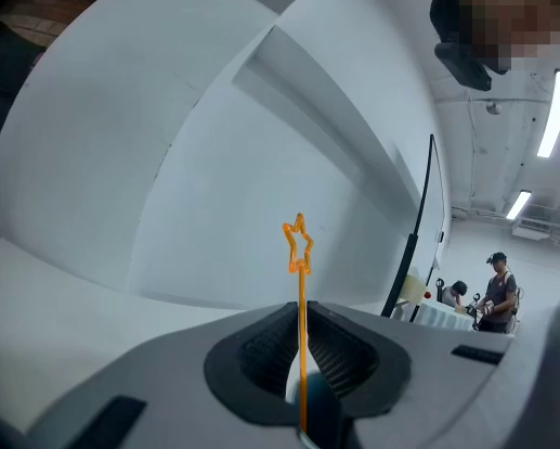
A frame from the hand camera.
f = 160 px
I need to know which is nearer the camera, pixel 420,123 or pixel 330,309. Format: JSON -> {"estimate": "pixel 330,309"}
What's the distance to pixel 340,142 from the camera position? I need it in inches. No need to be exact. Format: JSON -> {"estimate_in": 26}
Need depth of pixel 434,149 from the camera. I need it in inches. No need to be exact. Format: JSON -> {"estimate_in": 24}
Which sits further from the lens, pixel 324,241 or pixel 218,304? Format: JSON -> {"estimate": "pixel 324,241"}
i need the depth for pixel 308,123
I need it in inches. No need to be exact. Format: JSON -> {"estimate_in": 22}
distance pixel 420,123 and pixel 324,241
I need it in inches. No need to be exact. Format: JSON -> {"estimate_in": 50}
